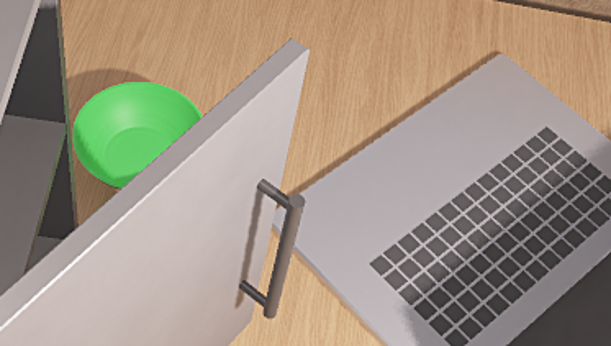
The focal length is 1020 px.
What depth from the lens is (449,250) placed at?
974 millimetres

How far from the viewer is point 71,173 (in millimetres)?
836

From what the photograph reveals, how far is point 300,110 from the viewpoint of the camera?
1.06m

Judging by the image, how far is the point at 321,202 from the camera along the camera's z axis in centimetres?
98.4

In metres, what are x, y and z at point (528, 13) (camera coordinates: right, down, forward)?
(0.256, -0.183, 1.183)

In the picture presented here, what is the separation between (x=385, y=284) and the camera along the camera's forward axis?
94.4cm

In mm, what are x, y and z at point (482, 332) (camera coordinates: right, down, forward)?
(158, 142, 931)

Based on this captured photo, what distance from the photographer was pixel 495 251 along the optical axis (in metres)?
0.98

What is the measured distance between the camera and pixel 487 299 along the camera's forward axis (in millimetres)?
950

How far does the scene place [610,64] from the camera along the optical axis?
1155 mm

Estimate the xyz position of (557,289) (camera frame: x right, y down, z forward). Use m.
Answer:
(0.233, 0.107, 0.967)

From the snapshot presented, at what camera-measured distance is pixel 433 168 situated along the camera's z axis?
1025mm
